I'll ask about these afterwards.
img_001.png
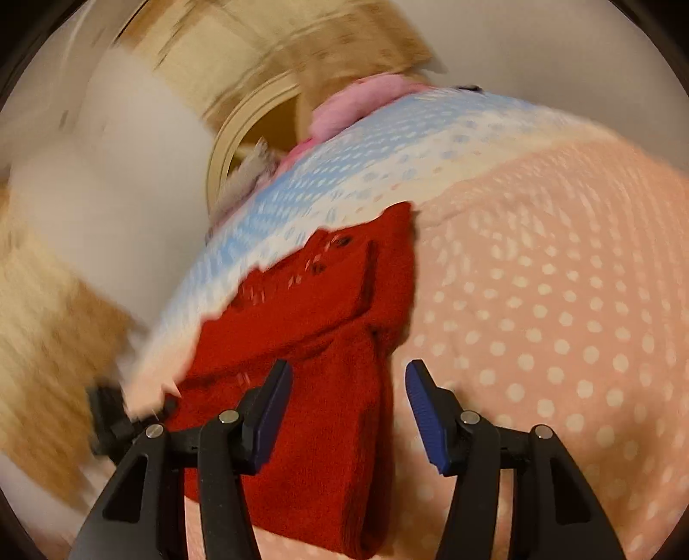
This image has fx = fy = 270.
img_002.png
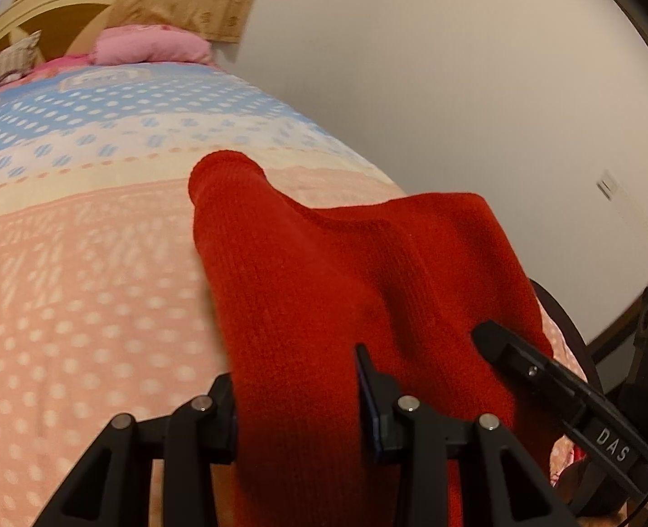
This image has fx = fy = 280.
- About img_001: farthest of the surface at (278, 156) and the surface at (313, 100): surface at (278, 156)
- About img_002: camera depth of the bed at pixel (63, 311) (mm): 122
